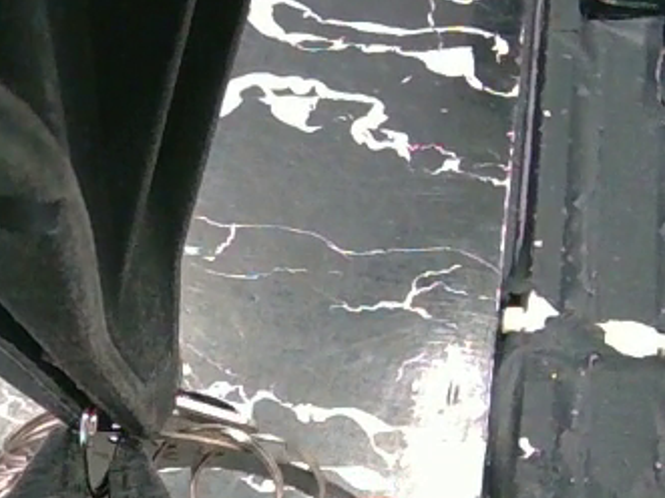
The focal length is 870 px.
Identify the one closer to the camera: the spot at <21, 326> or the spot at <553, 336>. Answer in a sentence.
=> Weighing the spot at <21, 326> against the spot at <553, 336> for camera distance, the nearer is the spot at <21, 326>.
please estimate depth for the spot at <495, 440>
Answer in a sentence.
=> The z-distance from the camera to the spot at <495, 440> is 11.3 in.
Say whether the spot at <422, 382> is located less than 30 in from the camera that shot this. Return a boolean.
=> true
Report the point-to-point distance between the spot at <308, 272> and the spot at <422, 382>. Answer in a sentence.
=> Measured in 3D, the distance from the spot at <308, 272> to the spot at <422, 382> is 2.1 in.
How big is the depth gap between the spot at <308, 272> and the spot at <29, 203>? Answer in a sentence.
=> Compared with the spot at <29, 203>, the spot at <308, 272> is farther from the lens by 9.4 in.
